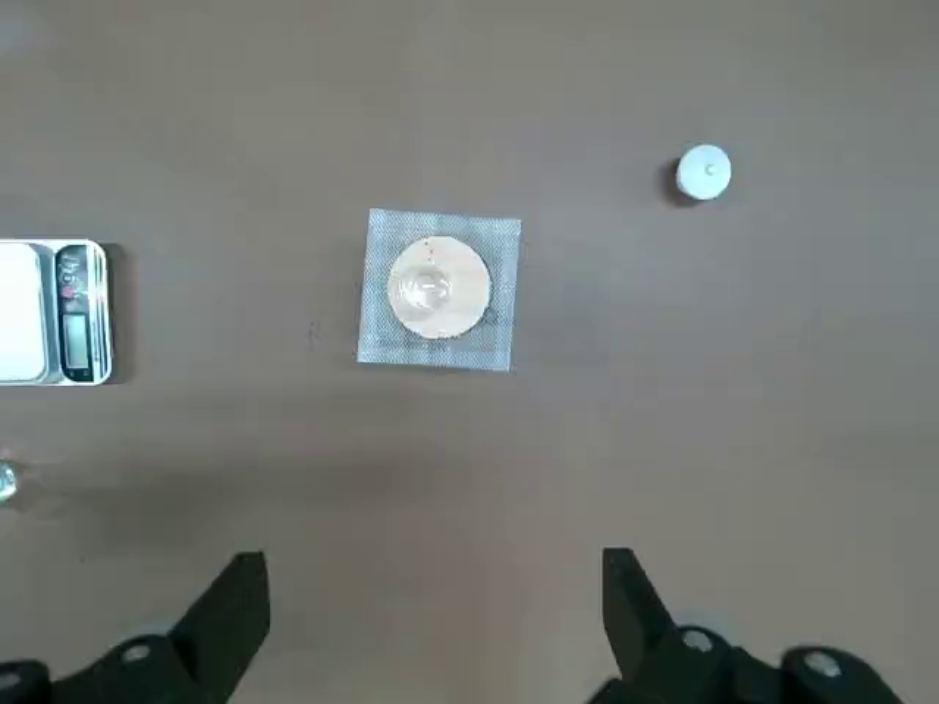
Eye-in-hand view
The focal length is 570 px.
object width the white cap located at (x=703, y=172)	5.4 centimetres.
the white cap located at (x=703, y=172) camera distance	54.6 centimetres.
